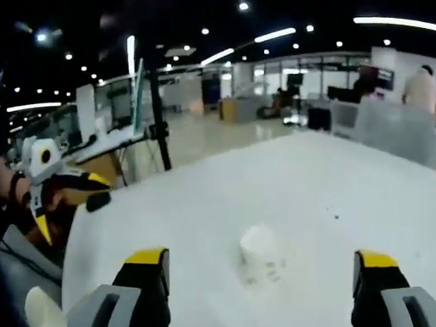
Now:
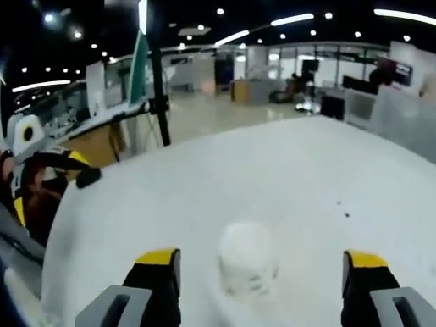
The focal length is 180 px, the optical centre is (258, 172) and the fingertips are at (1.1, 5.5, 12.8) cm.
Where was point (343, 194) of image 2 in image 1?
[333, 201]
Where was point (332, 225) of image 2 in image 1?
[325, 227]
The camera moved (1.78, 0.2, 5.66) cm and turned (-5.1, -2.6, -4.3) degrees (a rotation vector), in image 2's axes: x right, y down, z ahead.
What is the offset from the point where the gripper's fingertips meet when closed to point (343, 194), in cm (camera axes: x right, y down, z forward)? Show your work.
Same point in image 1: (333, 201)
Lens distortion: small
Without the rotation = (333, 201) rotated by (5.1, 2.6, 4.3) degrees = (340, 191)
Shift in x = 340 - 343 = -3 px, too small to triangulate
Depth by eye ≈ 33.0 cm
Right of the camera ≈ 16.8 cm
Down from the camera ≈ 4.3 cm
From the fingertips = (right, down, depth) - fingertips = (16.8, 4.3, 33.0) - (1.1, 5.5, 12.8) = (15.7, -1.2, 20.2) cm
Between the fingers? no
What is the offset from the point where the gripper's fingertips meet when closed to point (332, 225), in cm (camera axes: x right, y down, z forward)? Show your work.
Same point in image 1: (325, 227)
Lens distortion: small
Without the rotation = (325, 227) rotated by (5.1, 2.6, 4.3) degrees = (329, 216)
Shift in y = 216 - 225 = -9 px, too small to triangulate
Depth by eye ≈ 26.1 cm
Right of the camera ≈ 11.7 cm
Down from the camera ≈ 8.4 cm
From the fingertips = (right, down, depth) - fingertips = (11.7, 8.4, 26.1) - (1.1, 5.5, 12.8) = (10.6, 2.9, 13.3) cm
Between the fingers? no
